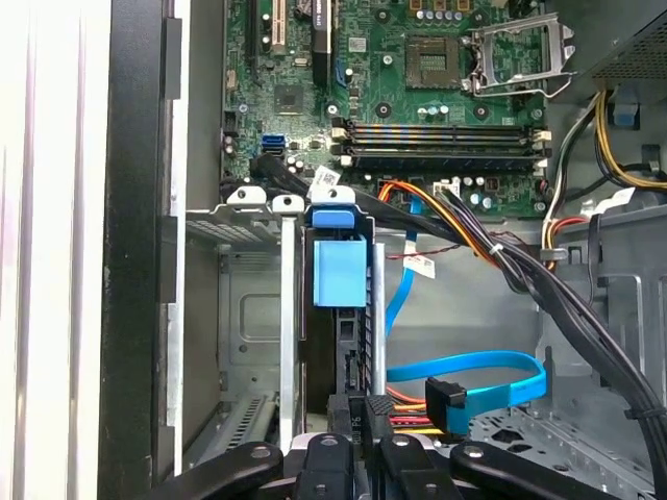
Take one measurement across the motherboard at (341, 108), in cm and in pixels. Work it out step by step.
True size ≈ 24.2 cm
Opposite edges: (225, 108), (543, 108)
Size in pixels = 543 − 225 = 318 px
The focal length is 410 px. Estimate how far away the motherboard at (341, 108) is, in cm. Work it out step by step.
Distance = focal length × true size / size in pixels = 410 × 24.2 / 318 = 31.2 cm
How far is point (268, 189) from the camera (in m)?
0.251
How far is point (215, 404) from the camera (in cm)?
28.3
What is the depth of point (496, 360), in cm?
19.2
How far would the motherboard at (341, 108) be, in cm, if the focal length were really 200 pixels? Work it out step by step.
Distance = focal length × true size / size in pixels = 200 × 24.2 / 318 = 15.2 cm
